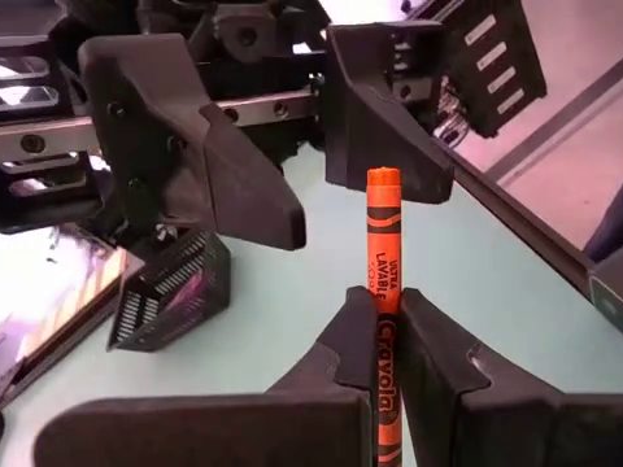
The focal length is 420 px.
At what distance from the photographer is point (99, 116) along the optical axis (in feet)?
0.426

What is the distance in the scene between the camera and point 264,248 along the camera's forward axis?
527 millimetres

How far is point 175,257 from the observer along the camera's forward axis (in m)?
0.594

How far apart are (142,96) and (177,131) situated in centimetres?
1.5

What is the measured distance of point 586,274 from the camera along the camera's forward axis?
9.91 inches

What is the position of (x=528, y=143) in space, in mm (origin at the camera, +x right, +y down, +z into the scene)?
(803, -333, 1482)

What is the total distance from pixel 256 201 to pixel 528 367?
8.82 inches

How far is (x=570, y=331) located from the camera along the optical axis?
0.242 m

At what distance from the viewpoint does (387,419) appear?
0.097 metres

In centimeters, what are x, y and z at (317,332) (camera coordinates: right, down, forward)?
(0.6, 9.1, 38.5)

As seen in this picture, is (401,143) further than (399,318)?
Yes

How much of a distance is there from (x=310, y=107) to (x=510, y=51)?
0.504m

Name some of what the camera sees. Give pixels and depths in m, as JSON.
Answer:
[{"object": "orange crayon", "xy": [380, 247], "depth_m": 0.097}]

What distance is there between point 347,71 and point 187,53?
0.054 m

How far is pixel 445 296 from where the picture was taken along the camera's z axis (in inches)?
12.39

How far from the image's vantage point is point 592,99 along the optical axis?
1.410 meters

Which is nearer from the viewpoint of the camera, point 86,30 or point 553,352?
point 86,30

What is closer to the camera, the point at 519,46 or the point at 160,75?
the point at 160,75
